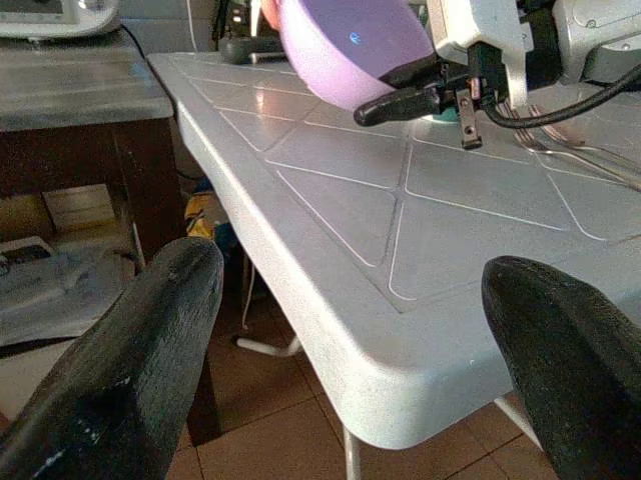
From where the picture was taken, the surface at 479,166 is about 32.1 centimeters away.
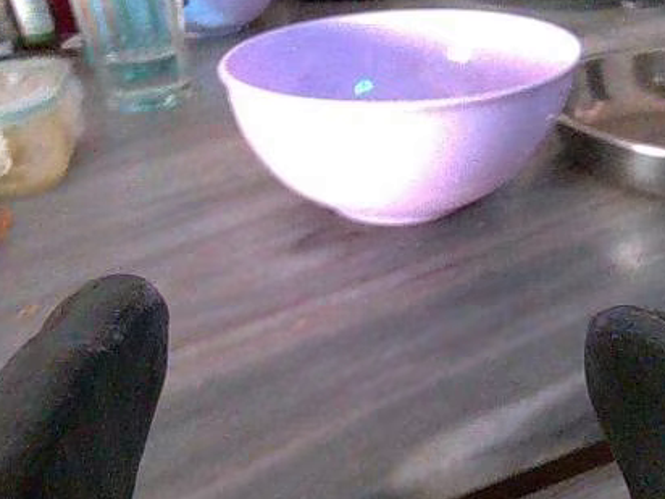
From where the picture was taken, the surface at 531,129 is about 22.8 centimeters away.
